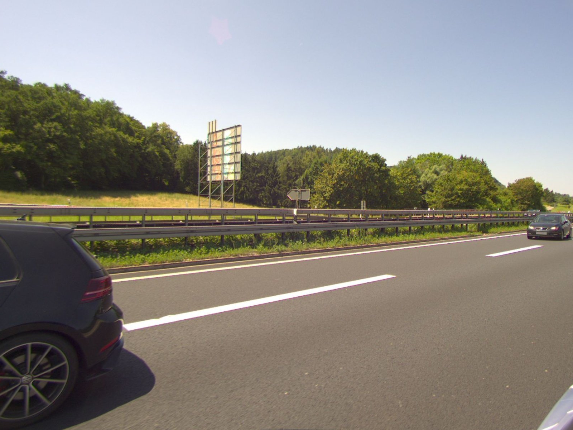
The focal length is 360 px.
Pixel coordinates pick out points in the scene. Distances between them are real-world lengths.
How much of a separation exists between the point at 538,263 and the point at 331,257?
6033mm

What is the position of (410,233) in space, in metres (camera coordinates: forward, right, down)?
(18.82, 6.64, 0.93)

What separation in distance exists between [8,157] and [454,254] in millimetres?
92311

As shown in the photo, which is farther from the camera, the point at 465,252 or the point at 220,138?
the point at 220,138

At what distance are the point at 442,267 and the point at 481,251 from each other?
16.6 feet

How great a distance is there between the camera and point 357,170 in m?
49.8

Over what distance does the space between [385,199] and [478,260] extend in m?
43.9

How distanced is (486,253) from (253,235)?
8.42m

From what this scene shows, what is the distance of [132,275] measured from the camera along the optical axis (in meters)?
8.47

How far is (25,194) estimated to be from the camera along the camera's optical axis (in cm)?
7640

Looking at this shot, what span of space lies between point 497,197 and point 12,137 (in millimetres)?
106923

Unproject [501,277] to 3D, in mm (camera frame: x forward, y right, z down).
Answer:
(8016, 4921, 1376)

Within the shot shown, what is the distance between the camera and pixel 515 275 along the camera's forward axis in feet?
26.5

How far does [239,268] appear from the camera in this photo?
9.56m

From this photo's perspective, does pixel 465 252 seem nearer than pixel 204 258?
No

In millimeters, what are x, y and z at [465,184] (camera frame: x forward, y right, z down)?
(70711, 36061, -5942)

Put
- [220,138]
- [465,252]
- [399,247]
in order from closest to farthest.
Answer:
[465,252]
[399,247]
[220,138]

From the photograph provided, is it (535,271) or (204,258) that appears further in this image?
(204,258)

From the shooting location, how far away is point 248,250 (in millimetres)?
11967

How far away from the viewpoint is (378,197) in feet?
173

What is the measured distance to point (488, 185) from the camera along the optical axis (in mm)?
77380

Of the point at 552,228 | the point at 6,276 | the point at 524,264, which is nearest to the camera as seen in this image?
the point at 6,276

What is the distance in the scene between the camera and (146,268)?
967 cm
